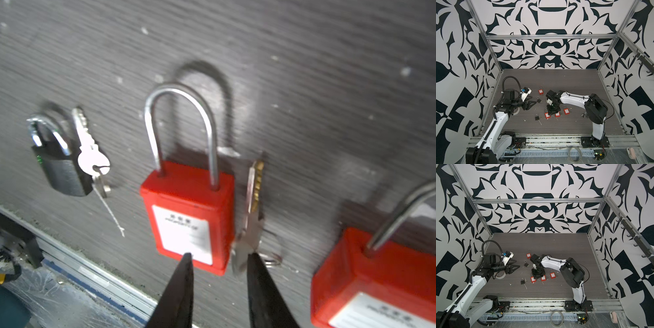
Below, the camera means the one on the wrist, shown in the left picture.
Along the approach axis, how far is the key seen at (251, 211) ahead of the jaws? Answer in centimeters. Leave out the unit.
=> 1.1
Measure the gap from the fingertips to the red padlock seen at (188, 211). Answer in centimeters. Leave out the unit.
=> 2.5
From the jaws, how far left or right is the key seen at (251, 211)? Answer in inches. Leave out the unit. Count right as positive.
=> 0.5
